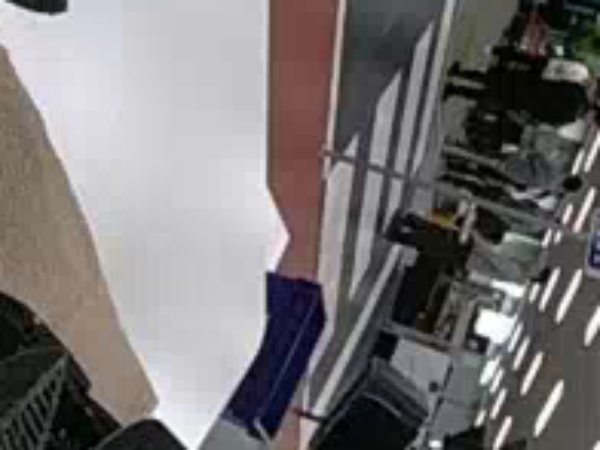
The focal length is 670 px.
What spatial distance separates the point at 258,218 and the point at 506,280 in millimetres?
8830

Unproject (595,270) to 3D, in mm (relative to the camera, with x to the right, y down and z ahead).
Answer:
(1401, 217, 3091)

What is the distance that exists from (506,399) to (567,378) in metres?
1.825

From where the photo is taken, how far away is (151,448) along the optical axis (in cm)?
30.6

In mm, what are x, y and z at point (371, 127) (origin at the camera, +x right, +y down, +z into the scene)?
(502, -682, 4546)

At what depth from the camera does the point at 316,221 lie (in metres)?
3.871

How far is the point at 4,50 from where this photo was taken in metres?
0.317

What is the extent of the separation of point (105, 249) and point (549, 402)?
785.0cm

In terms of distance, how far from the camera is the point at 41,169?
0.367 m

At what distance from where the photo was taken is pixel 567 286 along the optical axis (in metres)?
8.191

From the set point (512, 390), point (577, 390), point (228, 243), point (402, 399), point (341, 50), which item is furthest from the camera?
point (512, 390)

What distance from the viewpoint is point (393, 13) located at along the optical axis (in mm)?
4086

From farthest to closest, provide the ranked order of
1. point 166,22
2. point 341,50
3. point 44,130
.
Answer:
point 341,50 → point 166,22 → point 44,130

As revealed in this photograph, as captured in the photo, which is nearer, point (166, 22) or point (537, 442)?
point (166, 22)

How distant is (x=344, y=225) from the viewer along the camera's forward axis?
4.793m

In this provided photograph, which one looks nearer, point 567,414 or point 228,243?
point 228,243

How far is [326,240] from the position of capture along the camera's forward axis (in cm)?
447.7

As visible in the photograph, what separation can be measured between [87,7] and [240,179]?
0.309 m

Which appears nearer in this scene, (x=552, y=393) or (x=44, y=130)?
(x=44, y=130)

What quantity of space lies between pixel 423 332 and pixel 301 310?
6.870 metres

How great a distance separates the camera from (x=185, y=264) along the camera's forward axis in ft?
2.012

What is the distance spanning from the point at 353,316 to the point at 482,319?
345.6 cm

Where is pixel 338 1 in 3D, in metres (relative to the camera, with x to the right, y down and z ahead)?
(0.178, -1.032, 2.991)
